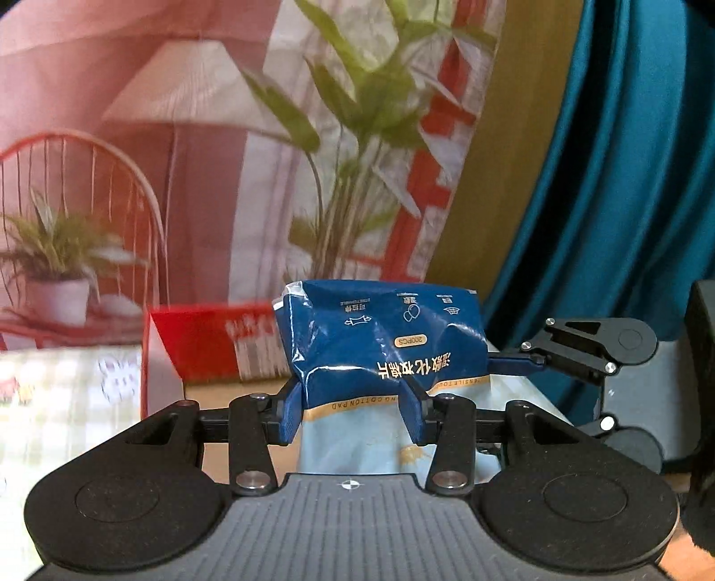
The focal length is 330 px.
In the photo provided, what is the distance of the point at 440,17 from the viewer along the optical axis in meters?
0.39

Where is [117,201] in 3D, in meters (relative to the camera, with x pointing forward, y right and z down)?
(0.382, -0.347, -0.139)

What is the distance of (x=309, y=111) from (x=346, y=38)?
0.13 m

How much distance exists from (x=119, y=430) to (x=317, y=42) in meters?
0.57

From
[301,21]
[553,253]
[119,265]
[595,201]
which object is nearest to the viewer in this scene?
[301,21]

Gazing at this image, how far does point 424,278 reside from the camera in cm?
68.8

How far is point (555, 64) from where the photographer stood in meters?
0.51

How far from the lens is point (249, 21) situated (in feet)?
1.05

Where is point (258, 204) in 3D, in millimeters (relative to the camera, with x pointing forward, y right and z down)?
(478, -146, -141)

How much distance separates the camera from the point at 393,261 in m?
0.63

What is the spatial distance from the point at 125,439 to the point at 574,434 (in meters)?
0.12

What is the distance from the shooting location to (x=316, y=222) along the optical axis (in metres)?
0.53

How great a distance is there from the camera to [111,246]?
0.41 meters

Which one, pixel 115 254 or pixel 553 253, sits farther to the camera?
pixel 553 253

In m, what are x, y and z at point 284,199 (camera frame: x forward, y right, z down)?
(0.491, -0.107, -0.150)

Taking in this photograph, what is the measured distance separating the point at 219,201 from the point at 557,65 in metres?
0.78

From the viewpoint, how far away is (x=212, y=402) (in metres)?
0.37

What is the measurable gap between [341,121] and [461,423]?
485 millimetres

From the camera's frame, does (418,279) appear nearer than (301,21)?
No

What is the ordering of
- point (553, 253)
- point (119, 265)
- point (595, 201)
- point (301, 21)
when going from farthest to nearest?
1. point (553, 253)
2. point (595, 201)
3. point (119, 265)
4. point (301, 21)

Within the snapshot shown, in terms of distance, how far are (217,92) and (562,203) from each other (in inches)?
28.51

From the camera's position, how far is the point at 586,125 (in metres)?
0.54

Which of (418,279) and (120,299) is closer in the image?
(120,299)
